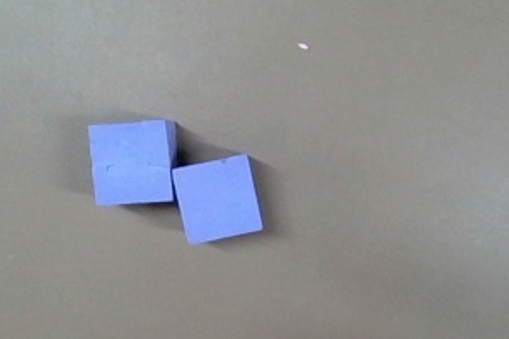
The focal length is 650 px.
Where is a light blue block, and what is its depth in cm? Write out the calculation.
Position in the image: (134, 154)
Endpoints: (91, 165), (171, 161)
Size in pixels = √((171 - 91)² + (165 - 161)²) = 80 px
True size ≈ 6.0 cm
Distance = focal length × true size / size in pixels = 650 × 6.0 / 80 = 48.8 cm
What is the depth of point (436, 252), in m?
0.57
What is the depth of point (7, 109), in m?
0.54
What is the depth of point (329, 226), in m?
0.56
